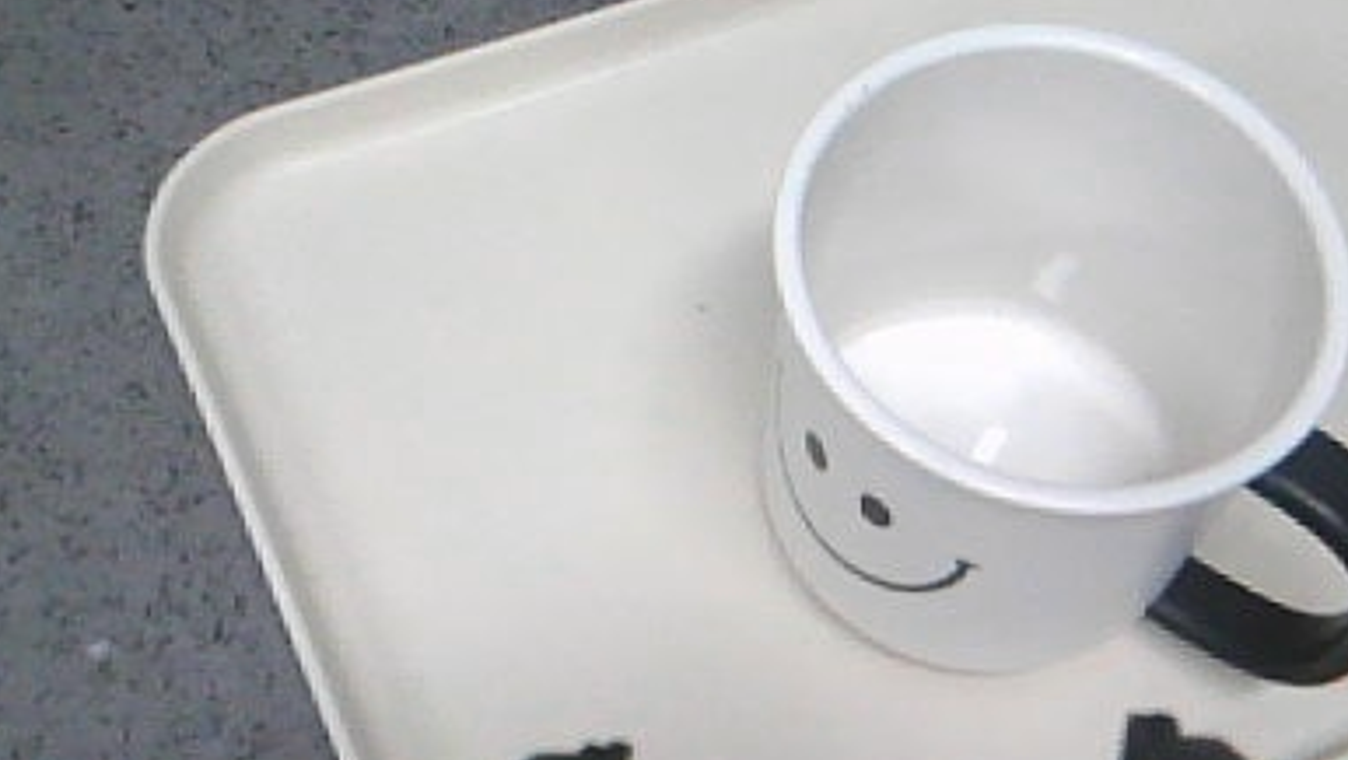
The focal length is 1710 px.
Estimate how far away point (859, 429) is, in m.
0.257
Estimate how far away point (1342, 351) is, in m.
0.273
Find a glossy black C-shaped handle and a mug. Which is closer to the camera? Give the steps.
Glossy black C-shaped handle: pixel (1328, 488), depth ~ 27.3 cm
Mug: pixel (1069, 278), depth ~ 33.4 cm
Depths: 27.3 < 33.4
Answer: glossy black C-shaped handle
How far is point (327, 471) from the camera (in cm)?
33.4
